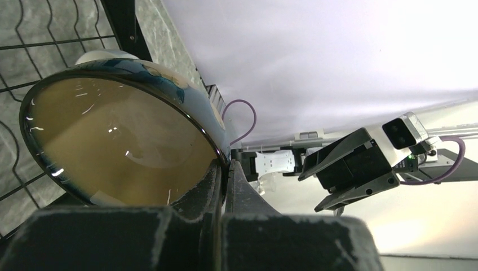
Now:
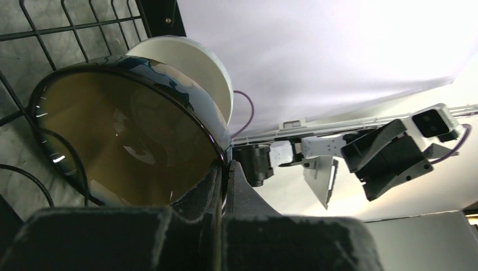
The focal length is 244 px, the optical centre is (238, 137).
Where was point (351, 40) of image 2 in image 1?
[359, 48]
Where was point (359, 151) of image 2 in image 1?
[318, 159]
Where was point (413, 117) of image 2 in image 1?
[383, 127]
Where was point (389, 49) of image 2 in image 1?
[408, 56]
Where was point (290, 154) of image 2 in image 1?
[291, 164]
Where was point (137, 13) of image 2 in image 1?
[112, 33]
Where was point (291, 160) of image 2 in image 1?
[292, 170]
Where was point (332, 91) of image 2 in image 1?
[348, 101]
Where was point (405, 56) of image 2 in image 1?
[431, 63]
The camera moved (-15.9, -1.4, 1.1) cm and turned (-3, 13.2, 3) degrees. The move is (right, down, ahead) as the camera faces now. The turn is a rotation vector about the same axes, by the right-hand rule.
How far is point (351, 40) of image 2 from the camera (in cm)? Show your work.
Match in image 1: (359, 48)
Lens distortion: small
Without the rotation = (359, 48) rotated by (3, -13.2, -3) degrees = (292, 36)
Shift in x = 292 − 351 = -59 px
Pixels from centre = 292 − 238 = 54 px
Depth = (focal length × move right − pixels from centre × move ahead) ÷ shift = (244 × (-15.9) − 54 × 1.1) ÷ (-59) = (-3879.6 − 59.4) ÷ (-59) = -3939 ÷ (-59) = 66.8 cm
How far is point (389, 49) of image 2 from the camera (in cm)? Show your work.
Match in image 1: (408, 56)
Lens distortion: small
Without the rotation = (408, 56) rotated by (3, -13.2, -3) degrees = (333, 45)
Shift in x = 333 − 389 = -56 px
Pixels from centre = 333 − 238 = 95 px
Depth = (focal length × move right − pixels from centre × move ahead) ÷ shift = (244 × (-15.9) − 95 × 1.1) ÷ (-56) = (-3879.6 − 104.5) ÷ (-56) = -3984.1 ÷ (-56) = 71.1 cm
